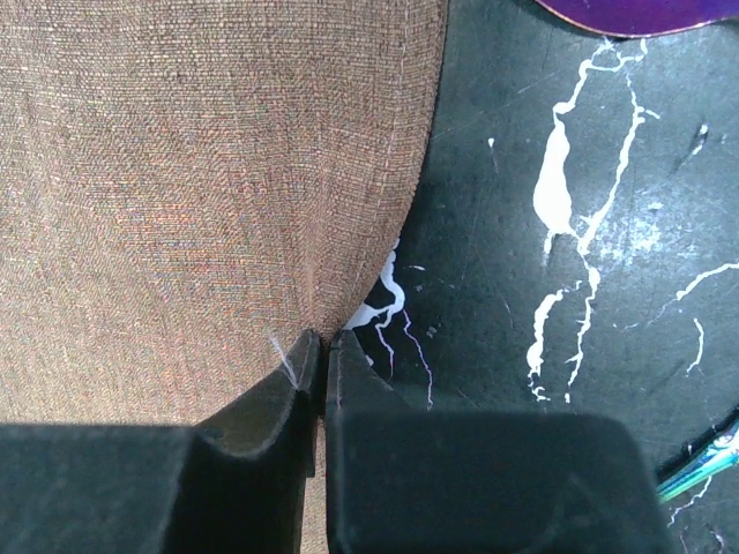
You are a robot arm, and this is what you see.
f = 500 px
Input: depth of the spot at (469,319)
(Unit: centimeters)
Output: 14.1cm.
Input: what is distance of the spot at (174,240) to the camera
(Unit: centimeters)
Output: Roughly 14.9cm.
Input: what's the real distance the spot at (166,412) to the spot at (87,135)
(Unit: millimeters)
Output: I get 99mm.
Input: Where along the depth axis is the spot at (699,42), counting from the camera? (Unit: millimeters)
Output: It's 104mm away.
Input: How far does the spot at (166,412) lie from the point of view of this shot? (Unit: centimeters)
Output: About 18.1cm.
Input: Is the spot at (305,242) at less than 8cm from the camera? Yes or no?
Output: no
